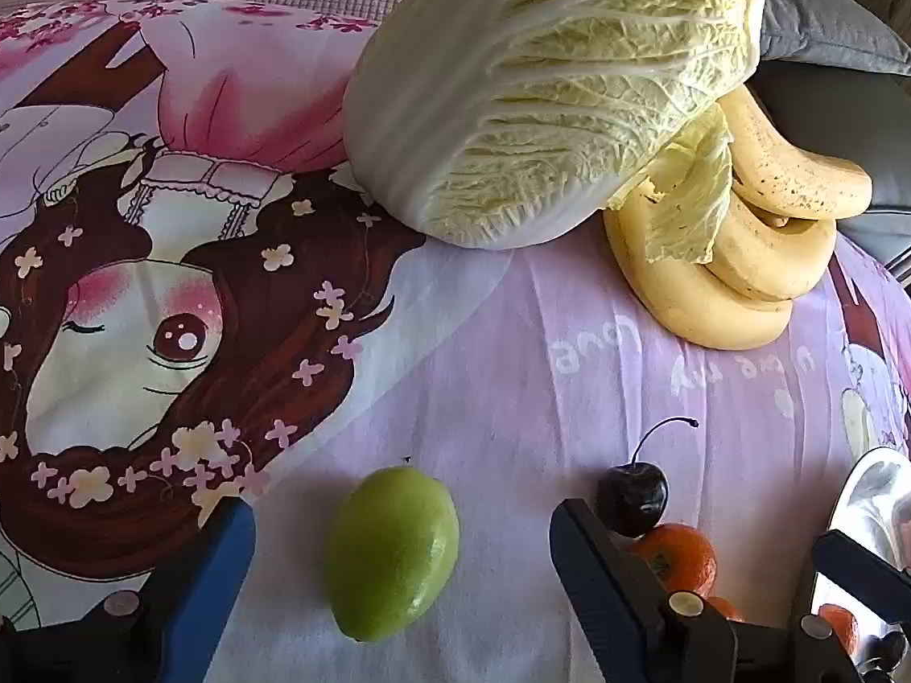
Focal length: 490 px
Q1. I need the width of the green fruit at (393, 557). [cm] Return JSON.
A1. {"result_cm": 3.8}

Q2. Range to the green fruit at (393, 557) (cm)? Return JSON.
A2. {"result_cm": 12.8}

